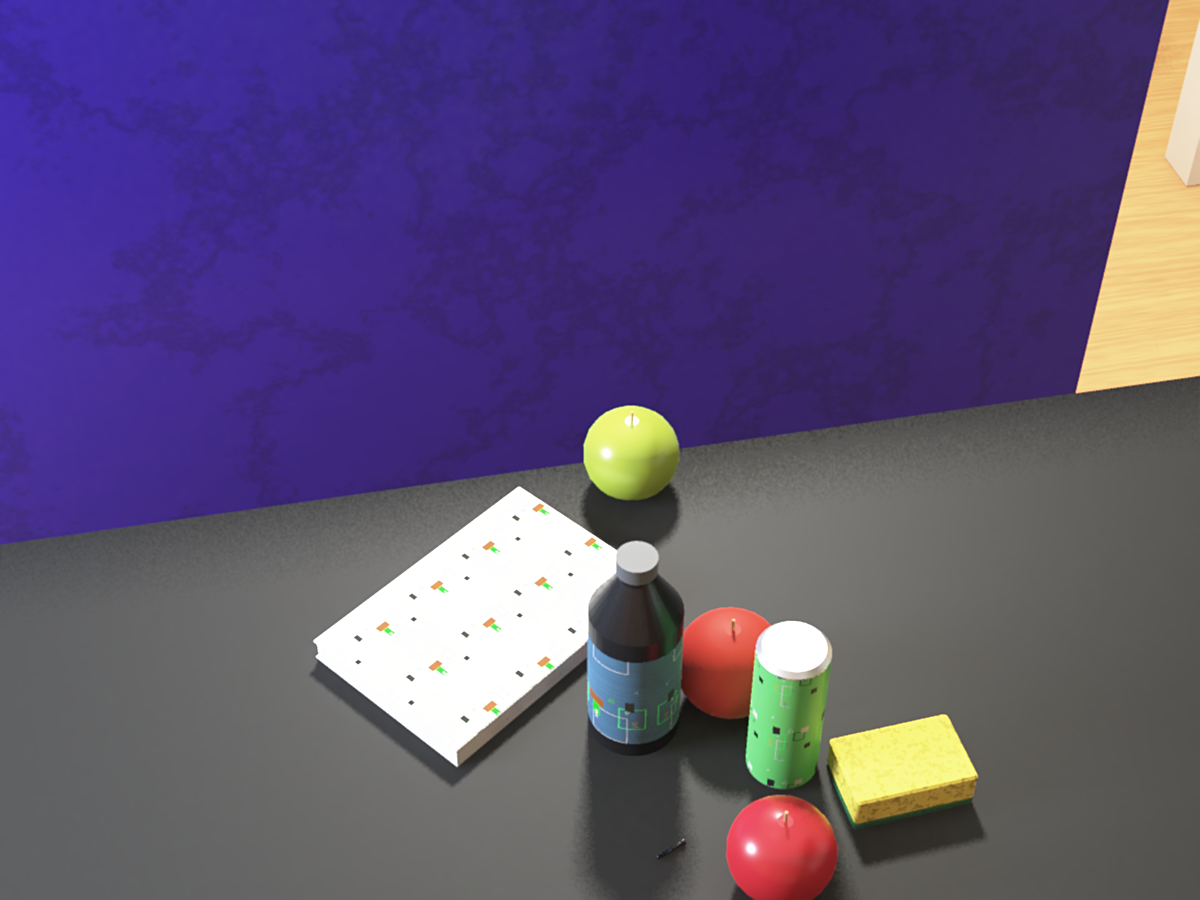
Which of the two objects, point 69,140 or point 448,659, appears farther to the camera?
point 69,140

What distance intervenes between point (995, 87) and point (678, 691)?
2.449ft

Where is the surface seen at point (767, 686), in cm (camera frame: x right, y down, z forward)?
(11.7, 16.5, 129.5)

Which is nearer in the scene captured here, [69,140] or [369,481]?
[69,140]

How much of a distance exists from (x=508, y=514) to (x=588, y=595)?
0.369 ft

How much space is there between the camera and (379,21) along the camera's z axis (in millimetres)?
1609

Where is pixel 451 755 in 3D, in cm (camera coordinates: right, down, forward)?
(-11.1, 22.8, 138.5)

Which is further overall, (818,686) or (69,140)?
(69,140)

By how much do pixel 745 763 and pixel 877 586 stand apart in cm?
21.3

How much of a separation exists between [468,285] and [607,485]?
0.360 m

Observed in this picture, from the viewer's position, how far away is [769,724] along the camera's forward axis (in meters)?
1.319

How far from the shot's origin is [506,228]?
1.788 m

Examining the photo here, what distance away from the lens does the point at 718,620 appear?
4.555 feet

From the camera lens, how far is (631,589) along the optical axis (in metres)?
1.296

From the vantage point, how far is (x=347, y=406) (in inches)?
74.83

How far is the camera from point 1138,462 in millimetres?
1621

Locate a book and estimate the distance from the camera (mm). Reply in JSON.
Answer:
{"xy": [475, 625], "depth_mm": 1458}

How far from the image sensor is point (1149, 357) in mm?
2900

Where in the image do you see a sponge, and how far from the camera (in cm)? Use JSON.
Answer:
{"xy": [901, 771], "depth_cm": 134.1}
